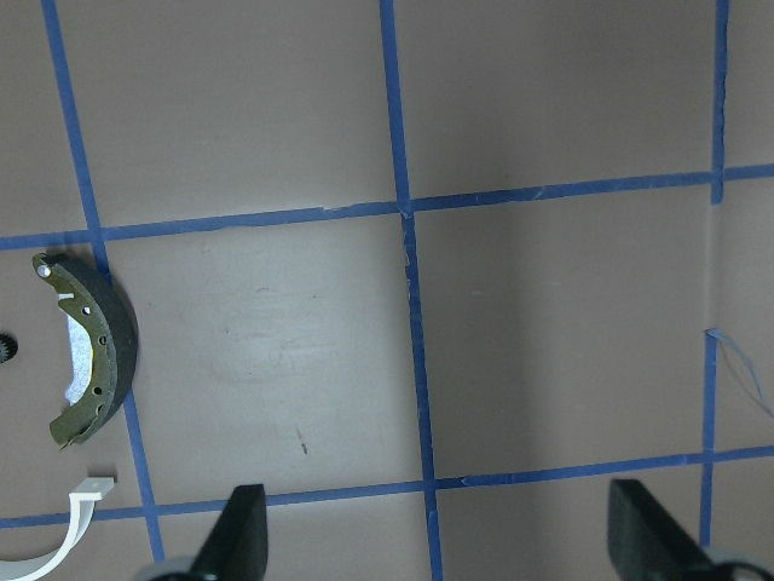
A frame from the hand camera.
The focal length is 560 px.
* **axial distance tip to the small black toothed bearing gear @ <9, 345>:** 11 inches
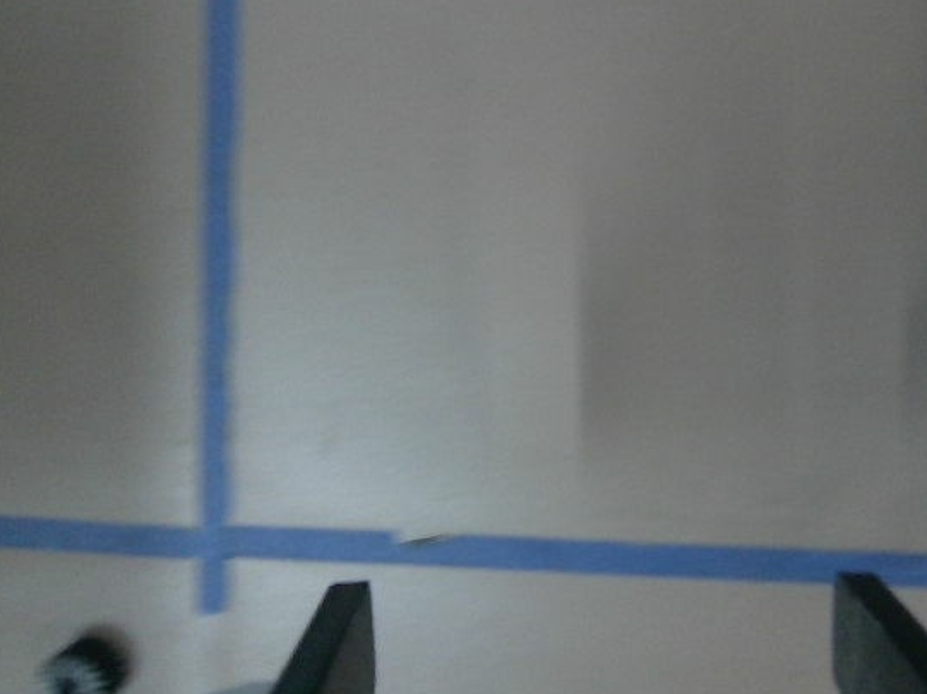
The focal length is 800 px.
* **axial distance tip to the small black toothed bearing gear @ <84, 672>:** 3 inches
